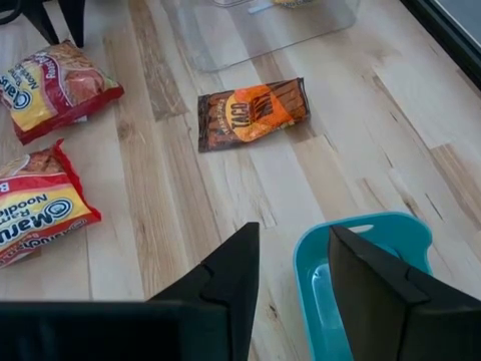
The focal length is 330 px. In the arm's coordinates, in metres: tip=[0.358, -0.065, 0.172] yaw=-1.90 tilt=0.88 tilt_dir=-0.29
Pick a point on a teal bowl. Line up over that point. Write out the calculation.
Teal bowl: pixel (323, 309)
Where the gripper would land: (289, 313)
Gap right in the picture ≈ 0.029 m
Gap up in the picture ≈ 0.002 m
Picture right, in the arm's axes = (cos(yaw), sin(yaw)) = (cos(-1.90), sin(-1.90)) = (-0.323, -0.946)
Picture up, in the arm's axes = (-sin(yaw), cos(yaw)) = (0.946, -0.323)
Move = gap right × picture right + gap up × picture up = 0.029 × (-0.323, -0.946) + 0.002 × (0.946, -0.323) = (-0.007, -0.028) m
New position = tip + move = (0.358, -0.065) + (-0.007, -0.028) = (0.351, -0.093) m
Length of the move = √((-0.007)² + (-0.028)²) = 0.029 m
Lined up to begin with (within 0.02 m)? 0.029 ≥ 0.02, so no
